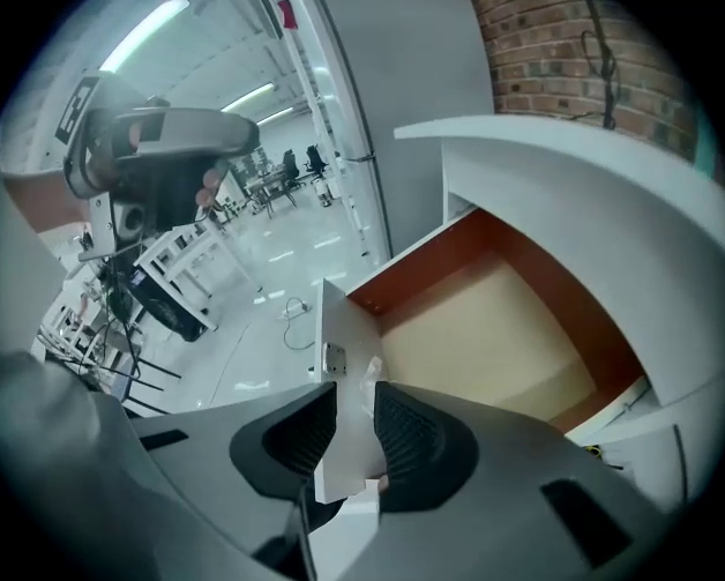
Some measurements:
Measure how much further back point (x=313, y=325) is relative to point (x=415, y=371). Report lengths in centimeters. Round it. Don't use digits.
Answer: Forty-five centimetres.
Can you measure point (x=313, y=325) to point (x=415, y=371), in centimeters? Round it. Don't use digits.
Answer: Fifty-three centimetres.
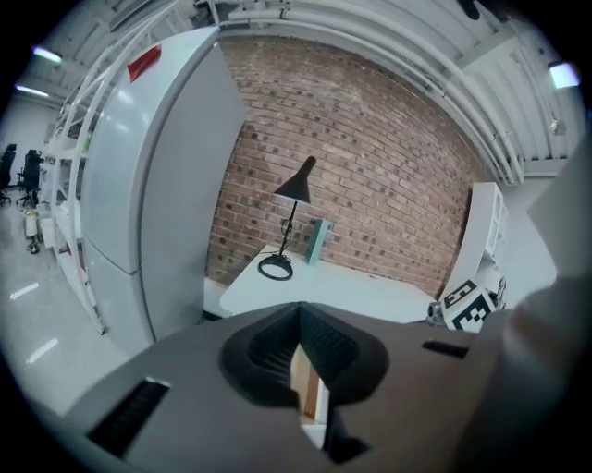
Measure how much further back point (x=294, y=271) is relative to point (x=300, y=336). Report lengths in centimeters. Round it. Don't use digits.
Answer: Fifty centimetres.
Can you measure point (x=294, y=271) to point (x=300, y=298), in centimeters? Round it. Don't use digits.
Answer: Twenty centimetres.
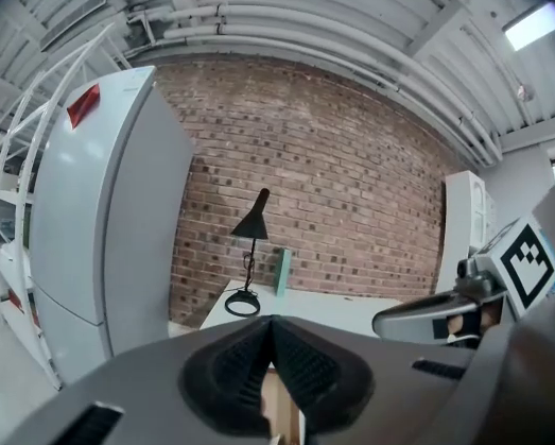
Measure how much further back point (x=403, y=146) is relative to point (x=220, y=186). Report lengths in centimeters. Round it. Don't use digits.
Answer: Twenty-two centimetres.
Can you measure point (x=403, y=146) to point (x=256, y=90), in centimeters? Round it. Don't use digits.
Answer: One hundred twenty-six centimetres.
